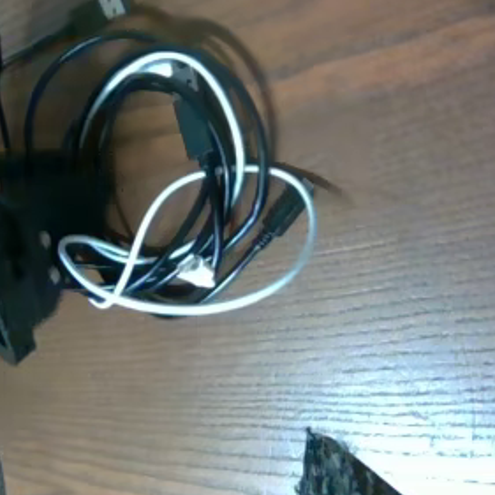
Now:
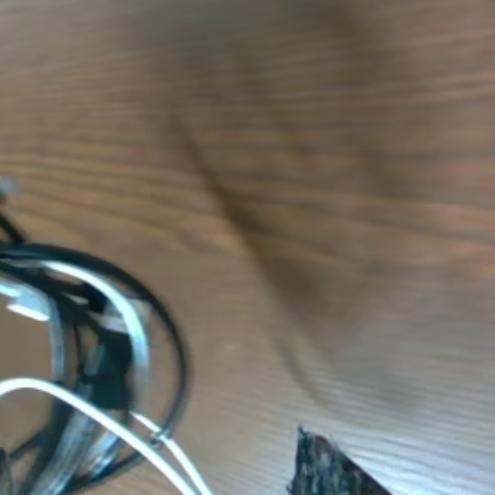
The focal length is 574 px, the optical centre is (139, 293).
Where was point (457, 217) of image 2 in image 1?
[147, 118]
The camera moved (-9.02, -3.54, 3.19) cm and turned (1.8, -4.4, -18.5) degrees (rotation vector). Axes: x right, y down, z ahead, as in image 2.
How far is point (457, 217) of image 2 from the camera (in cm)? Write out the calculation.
In image 1: (147, 118)
Lens distortion: small
With the camera's turn undone = (147, 118) rotated by (-1.8, 4.4, 18.5) degrees = (243, 155)
Parallax in x = 243 − 457 = -214 px
Pixels from centre = 243 − 139 = 104 px
Depth = (focal length × move right − pixels from centre × move ahead) / parallax = (574 × (-9.02) − 104 × 3.19) / (-214) = (-5177.48 − 331.76) / (-214) = -5509.24 / (-214) = 25.7 cm
